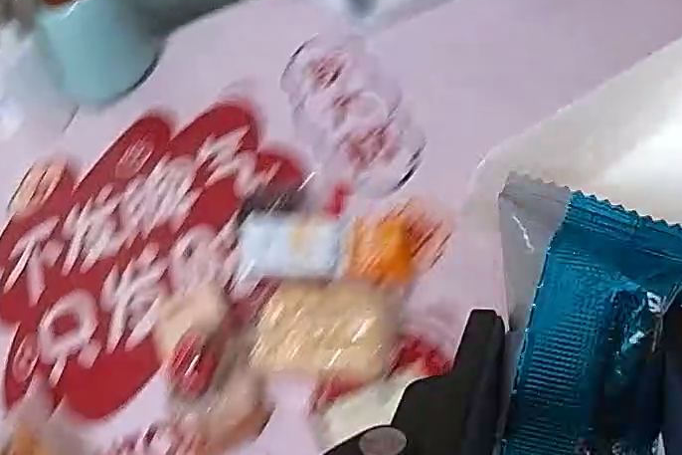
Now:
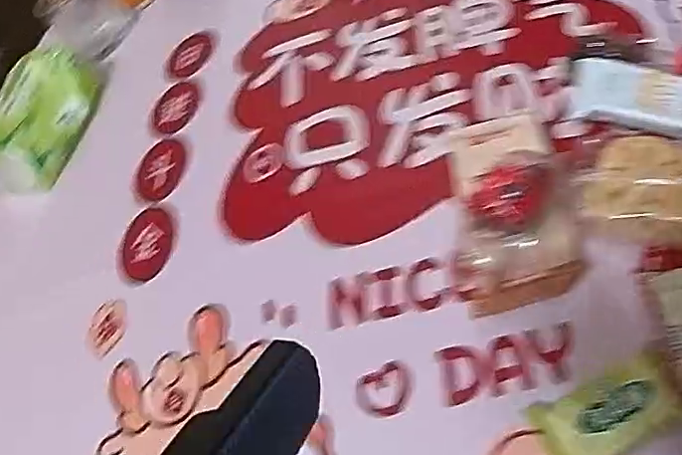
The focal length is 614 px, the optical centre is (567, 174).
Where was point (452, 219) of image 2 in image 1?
[163, 388]
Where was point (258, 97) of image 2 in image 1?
[13, 294]
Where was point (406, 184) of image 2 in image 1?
[129, 361]
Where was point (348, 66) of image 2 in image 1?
[74, 253]
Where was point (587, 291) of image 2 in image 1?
[275, 429]
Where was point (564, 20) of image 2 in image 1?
[236, 176]
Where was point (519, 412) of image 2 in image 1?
out of view
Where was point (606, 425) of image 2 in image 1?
out of view
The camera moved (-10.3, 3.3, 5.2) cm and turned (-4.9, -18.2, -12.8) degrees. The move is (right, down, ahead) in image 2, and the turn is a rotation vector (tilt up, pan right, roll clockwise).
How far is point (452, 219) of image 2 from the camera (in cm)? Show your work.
Same point in image 1: (163, 388)
Lens distortion: too large to triangulate
Depth by eye ≈ 34.8 cm
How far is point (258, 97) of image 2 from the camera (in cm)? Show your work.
Same point in image 1: (13, 294)
Lens distortion: too large to triangulate
Depth by eye ≈ 42.1 cm
